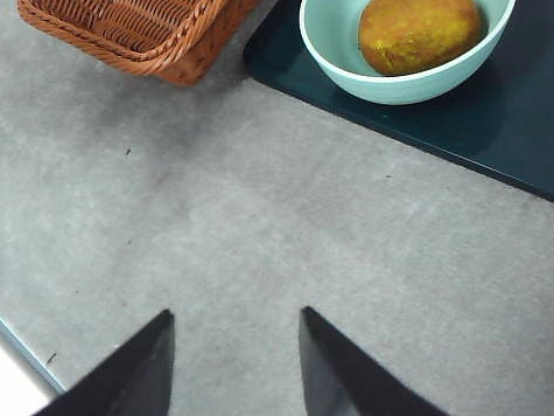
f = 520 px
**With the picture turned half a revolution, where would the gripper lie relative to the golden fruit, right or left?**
Right.

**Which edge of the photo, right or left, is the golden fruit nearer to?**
Right.

